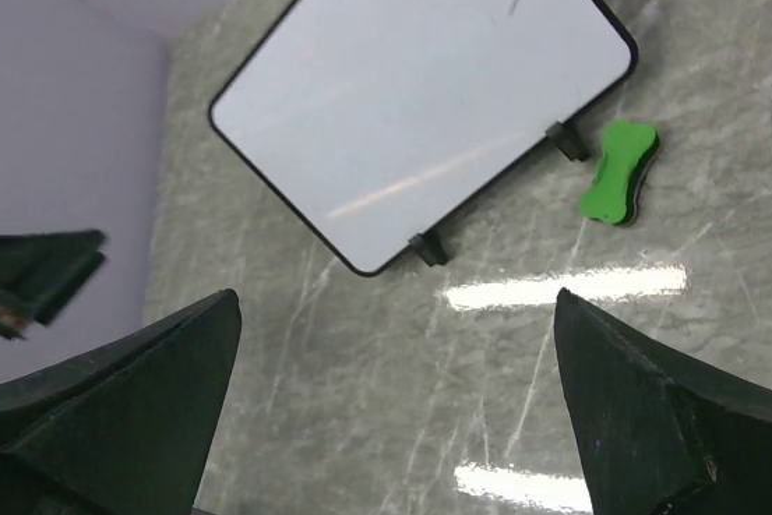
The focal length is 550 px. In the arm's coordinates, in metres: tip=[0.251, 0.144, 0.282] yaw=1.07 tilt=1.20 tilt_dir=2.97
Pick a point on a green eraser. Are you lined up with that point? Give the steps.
Green eraser: at (630, 144)
Where the gripper would land if it went straight down: (674, 332)
Error right in the image ≈ -0.013 m
Error up in the image ≈ 0.128 m
Image right, in the arm's axes = (cos(yaw), sin(yaw)) = (cos(1.07), sin(1.07)) = (0.480, 0.877)
Image up, in the arm's axes = (-sin(yaw), cos(yaw)) = (-0.877, 0.480)
Move = error right · image right + error up · image up = -0.013 · (0.480, 0.877) + 0.128 · (-0.877, 0.480) = (-0.118, 0.050) m
Goal = tip + move = (0.251, 0.144) + (-0.118, 0.050) = (0.133, 0.194) m
Length of the move = √((-0.118)² + 0.050²) = 0.128 m
Lined up (within 0.02 m)? 0.128 ≥ 0.02, so no
